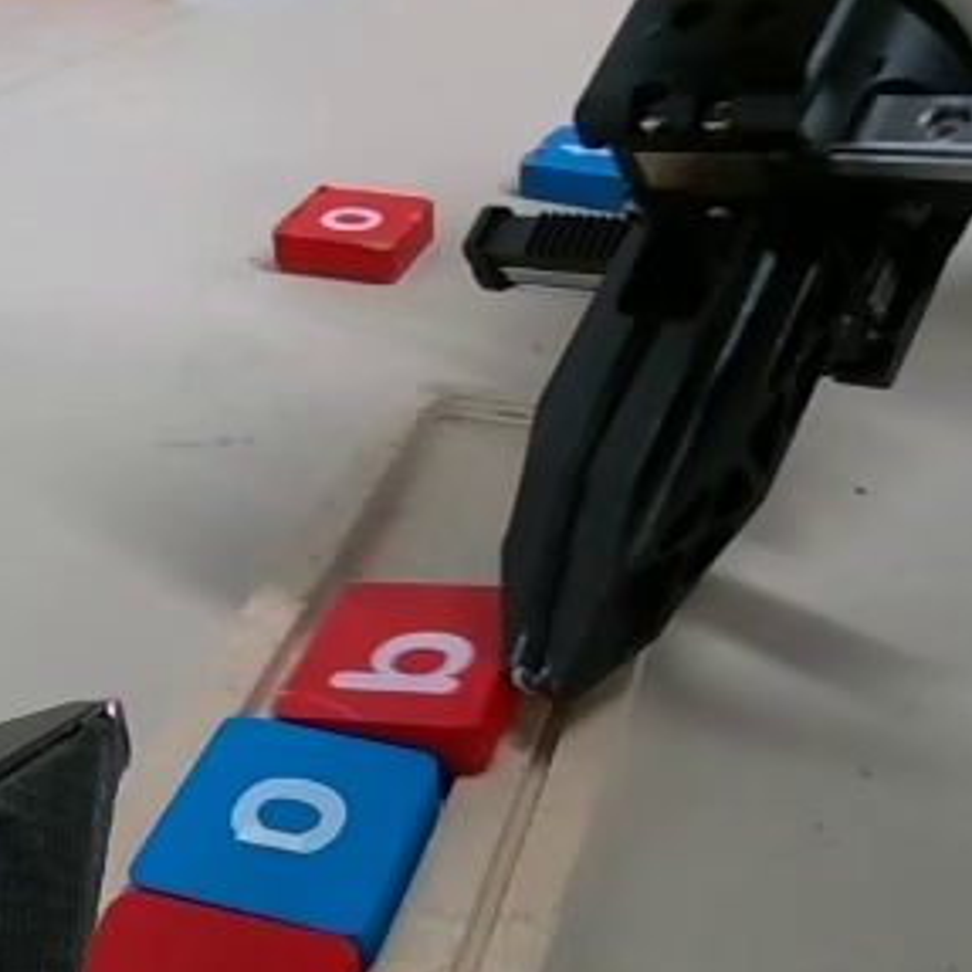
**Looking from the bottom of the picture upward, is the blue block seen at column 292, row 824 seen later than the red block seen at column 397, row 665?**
no

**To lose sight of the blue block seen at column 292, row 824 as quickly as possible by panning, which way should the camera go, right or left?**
right

